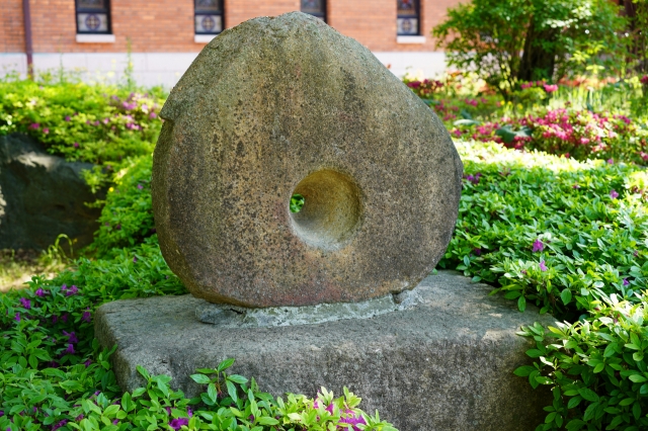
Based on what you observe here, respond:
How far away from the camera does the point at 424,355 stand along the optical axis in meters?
2.83

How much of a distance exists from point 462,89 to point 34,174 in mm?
7435

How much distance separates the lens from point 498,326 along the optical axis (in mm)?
3029

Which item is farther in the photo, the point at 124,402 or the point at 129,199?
the point at 129,199

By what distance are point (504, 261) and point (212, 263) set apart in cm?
158

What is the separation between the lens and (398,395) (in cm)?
283

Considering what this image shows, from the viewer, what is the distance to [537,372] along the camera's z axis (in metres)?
2.87

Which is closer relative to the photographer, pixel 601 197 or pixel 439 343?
pixel 439 343

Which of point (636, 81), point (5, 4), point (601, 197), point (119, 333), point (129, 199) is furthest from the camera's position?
point (5, 4)

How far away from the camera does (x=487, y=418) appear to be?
2.95m

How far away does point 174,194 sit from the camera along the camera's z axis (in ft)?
9.00

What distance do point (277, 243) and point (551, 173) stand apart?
10.1 ft

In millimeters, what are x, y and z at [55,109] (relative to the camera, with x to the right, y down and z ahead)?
(-2928, -1152, 7695)

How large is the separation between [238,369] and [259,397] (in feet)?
0.48

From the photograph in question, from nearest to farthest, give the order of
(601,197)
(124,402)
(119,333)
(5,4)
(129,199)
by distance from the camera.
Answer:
(124,402)
(119,333)
(601,197)
(129,199)
(5,4)

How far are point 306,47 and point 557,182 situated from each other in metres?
2.89

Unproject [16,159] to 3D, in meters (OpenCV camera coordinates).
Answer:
(-3.20, -0.59, 7.37)

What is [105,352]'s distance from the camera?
294 cm

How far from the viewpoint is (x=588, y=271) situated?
10.7ft

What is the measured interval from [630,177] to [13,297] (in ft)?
13.8

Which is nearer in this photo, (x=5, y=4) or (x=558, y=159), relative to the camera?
(x=558, y=159)

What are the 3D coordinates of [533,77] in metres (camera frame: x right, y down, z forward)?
(2.97, -1.96, 10.03)

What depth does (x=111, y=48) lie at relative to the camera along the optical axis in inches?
499
